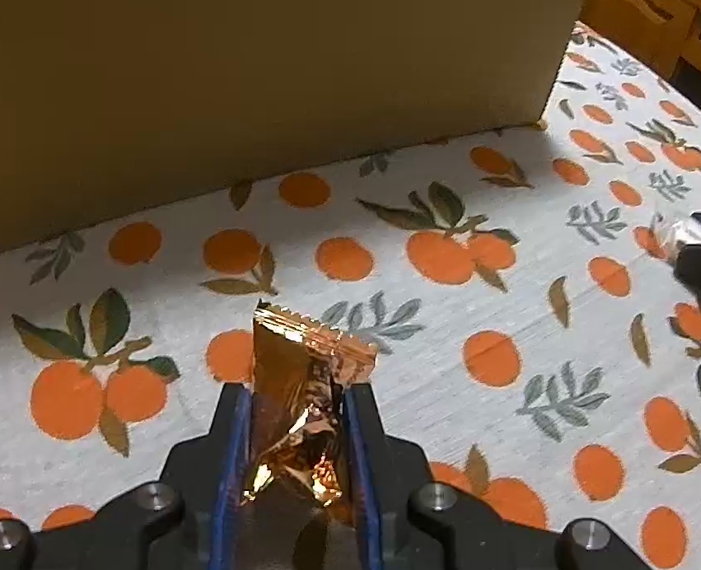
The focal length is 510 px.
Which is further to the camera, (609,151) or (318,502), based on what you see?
(609,151)

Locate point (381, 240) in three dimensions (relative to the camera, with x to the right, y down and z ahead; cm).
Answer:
(1.2, -1.6, 18.5)

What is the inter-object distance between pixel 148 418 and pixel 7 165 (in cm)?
9.4

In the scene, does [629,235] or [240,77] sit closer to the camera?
[240,77]

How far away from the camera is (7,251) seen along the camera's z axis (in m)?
0.16

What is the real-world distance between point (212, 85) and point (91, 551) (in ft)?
0.46

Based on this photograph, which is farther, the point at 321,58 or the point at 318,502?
the point at 321,58

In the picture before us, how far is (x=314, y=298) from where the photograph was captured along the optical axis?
165mm

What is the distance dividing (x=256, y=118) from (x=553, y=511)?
16.1 centimetres

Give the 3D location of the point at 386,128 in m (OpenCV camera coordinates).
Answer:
(0.016, -0.066, 0.206)

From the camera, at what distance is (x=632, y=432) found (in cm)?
14.5

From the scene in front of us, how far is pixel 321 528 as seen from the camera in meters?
0.12

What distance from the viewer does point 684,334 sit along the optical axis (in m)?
0.17

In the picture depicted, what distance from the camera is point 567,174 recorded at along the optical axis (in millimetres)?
229

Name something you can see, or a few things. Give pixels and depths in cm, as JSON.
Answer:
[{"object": "orange-print tablecloth", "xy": [471, 300], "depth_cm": 17.2}, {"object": "crumpled copper foil snack packet", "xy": [310, 362], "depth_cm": 11.9}, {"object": "tall open cardboard box", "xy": [189, 51], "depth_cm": 13.7}]

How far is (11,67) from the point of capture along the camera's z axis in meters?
0.11

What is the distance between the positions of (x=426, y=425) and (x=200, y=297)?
0.08 metres

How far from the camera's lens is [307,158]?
0.20 meters
